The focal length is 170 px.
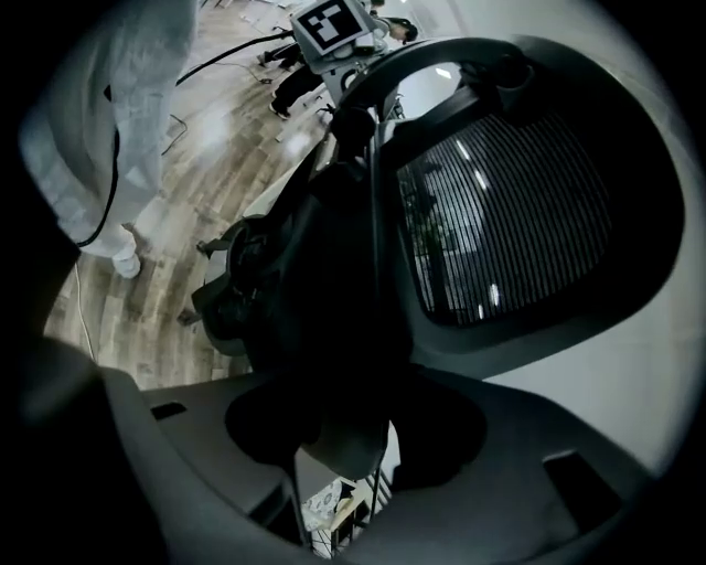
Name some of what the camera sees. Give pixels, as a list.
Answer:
- mesh backrest (519, 188)

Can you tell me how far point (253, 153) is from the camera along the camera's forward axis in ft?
3.273

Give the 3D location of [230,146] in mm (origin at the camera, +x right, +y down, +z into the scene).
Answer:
(-905, -973, 839)

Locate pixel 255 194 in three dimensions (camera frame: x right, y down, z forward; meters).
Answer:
(-0.704, -0.607, 1.003)

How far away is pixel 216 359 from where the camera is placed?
709mm

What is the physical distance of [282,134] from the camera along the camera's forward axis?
1248 millimetres

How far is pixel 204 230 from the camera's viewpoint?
73.2 centimetres

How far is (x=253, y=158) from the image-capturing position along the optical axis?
0.999m

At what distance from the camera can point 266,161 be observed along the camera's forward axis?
109.3cm

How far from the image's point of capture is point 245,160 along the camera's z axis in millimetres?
946

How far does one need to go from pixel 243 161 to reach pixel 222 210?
17.90 inches

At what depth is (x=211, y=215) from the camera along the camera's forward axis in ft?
2.507

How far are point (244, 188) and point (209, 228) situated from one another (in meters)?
0.396
